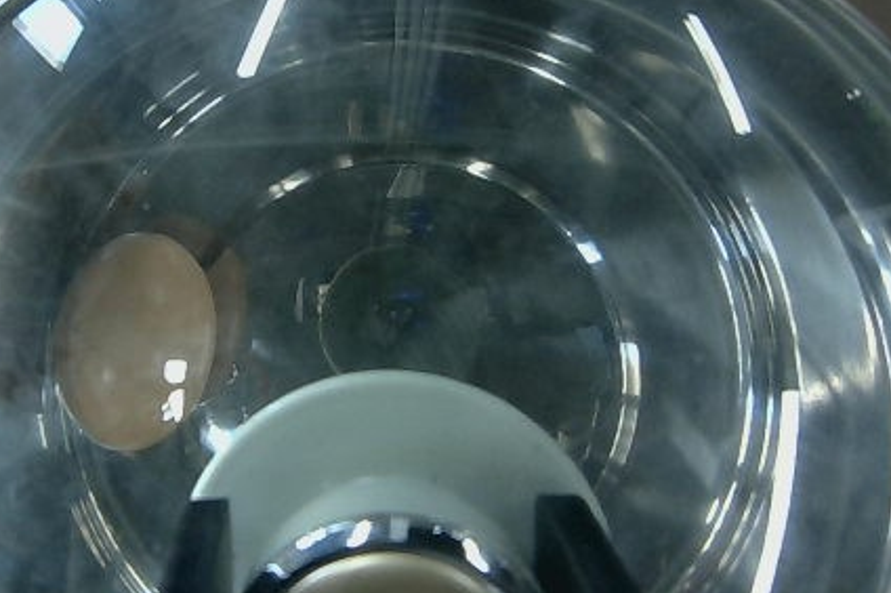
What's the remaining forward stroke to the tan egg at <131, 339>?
9.3 centimetres

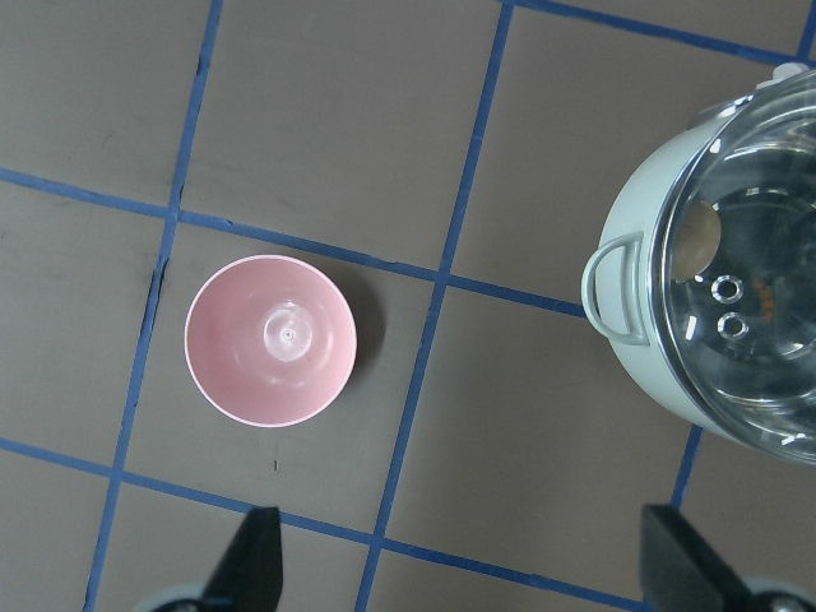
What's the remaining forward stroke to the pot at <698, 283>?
29.1 centimetres

